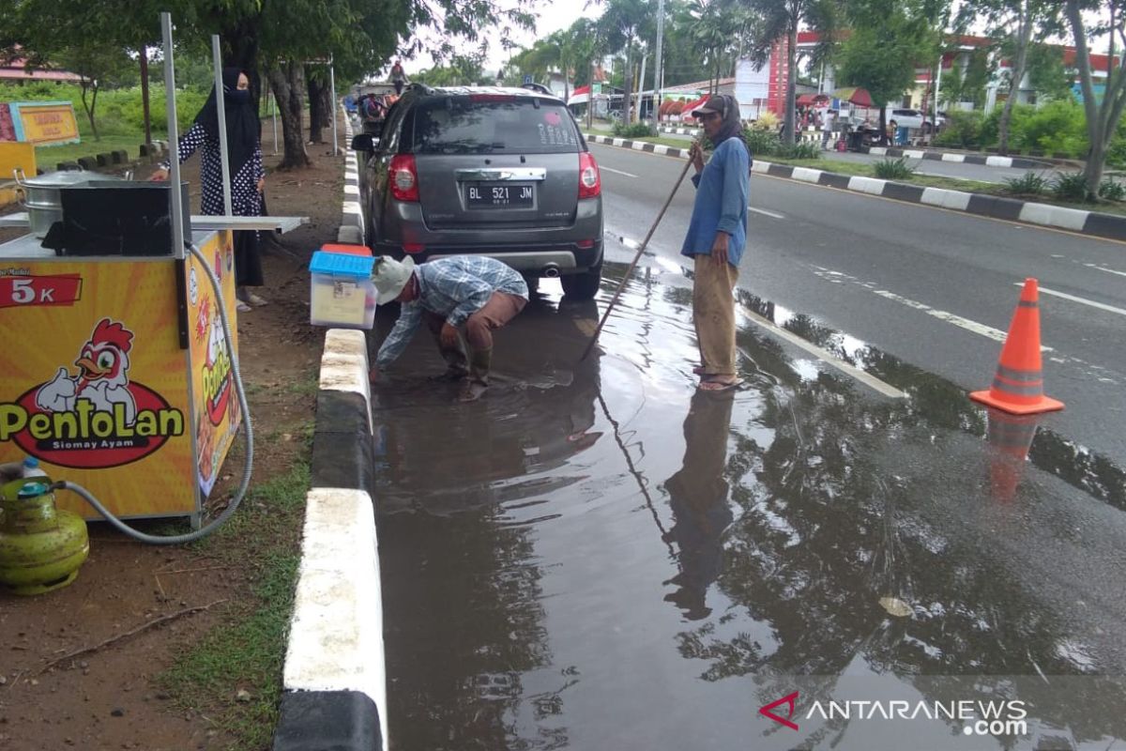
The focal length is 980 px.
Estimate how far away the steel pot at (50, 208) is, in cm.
337.1
